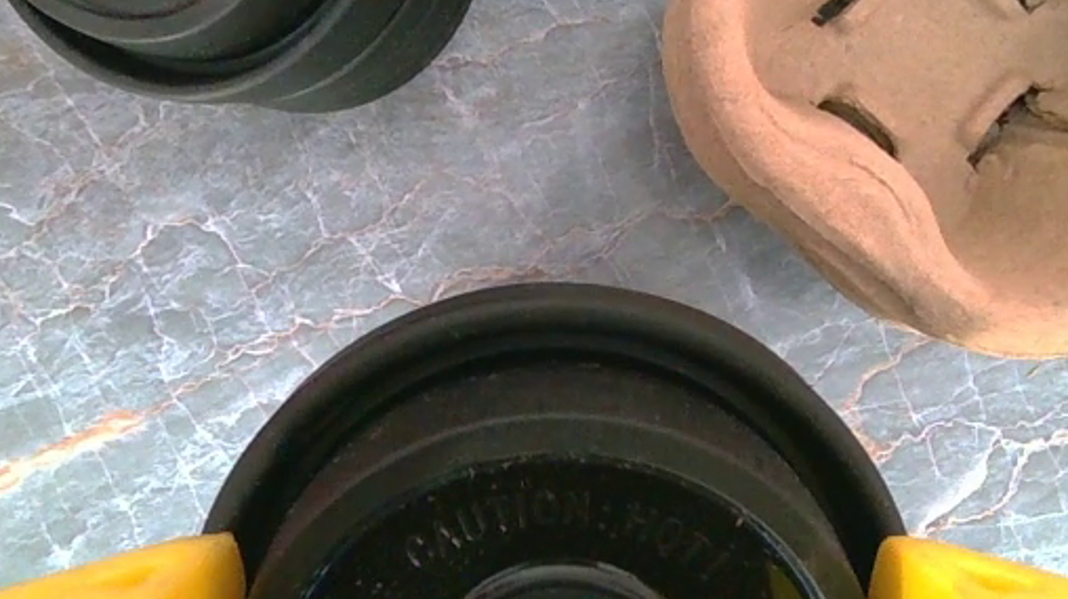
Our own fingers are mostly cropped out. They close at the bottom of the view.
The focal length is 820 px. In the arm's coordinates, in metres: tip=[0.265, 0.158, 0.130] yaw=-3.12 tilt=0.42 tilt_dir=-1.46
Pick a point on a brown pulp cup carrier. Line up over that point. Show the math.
Brown pulp cup carrier: pixel (942, 22)
Where the gripper would land: (560, 577)
Error right in the image: about 0.080 m
Error up in the image: about 0.085 m
Image right, in the arm's axes = (cos(yaw), sin(yaw)) = (cos(-3.12), sin(-3.12)) = (-1.000, -0.022)
Image up, in the arm's axes = (-sin(yaw), cos(yaw)) = (0.022, -1.000)
Move = error right * image right + error up * image up = 0.080 * (-1.000, -0.022) + 0.085 * (0.022, -1.000) = (-0.078, -0.087) m
Goal = tip + move = (0.265, 0.158) + (-0.078, -0.087) = (0.187, 0.071) m
Length of the move = sqrt((-0.078)^2 + (-0.087)^2) = 0.117 m
Lined up already (within 0.02 m)? 0.117 >= 0.02, so no
